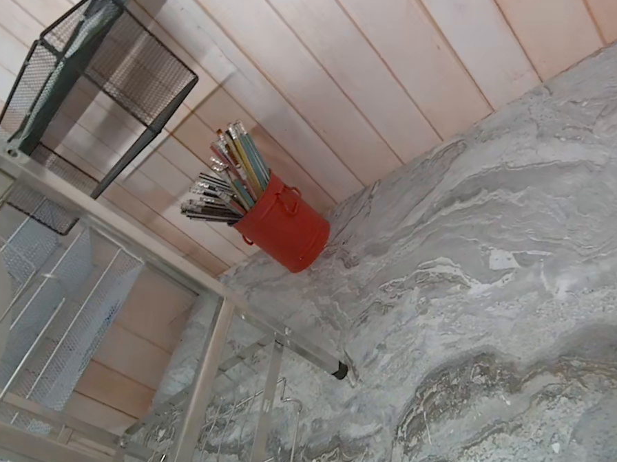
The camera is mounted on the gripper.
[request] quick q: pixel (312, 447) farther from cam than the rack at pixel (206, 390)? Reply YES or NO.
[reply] YES
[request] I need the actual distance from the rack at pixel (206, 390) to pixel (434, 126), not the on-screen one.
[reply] 422 mm
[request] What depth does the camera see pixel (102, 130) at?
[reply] 798 mm
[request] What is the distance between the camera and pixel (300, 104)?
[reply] 651 mm
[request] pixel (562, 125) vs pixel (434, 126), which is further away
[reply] Pixel (434, 126)
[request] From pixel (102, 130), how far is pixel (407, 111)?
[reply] 489 mm
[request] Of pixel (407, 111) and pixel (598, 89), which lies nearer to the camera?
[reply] Pixel (598, 89)
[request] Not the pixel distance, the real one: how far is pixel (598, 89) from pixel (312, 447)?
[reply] 430 mm
